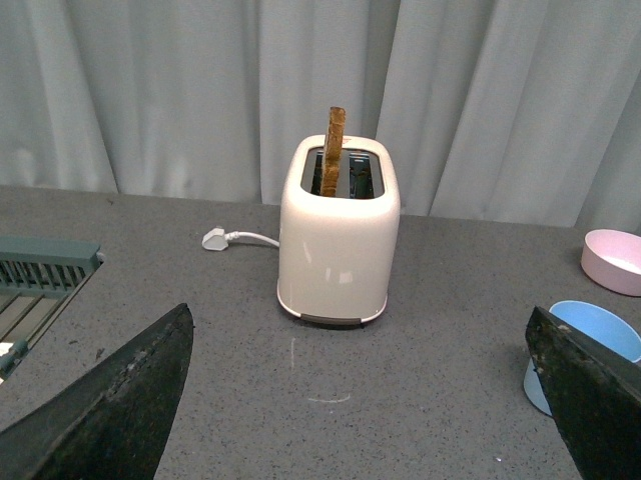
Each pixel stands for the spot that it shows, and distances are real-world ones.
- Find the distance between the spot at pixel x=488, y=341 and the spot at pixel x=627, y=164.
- 43.4 centimetres
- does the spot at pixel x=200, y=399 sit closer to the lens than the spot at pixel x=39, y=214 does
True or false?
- True
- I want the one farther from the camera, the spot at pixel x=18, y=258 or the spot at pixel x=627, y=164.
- The spot at pixel x=627, y=164
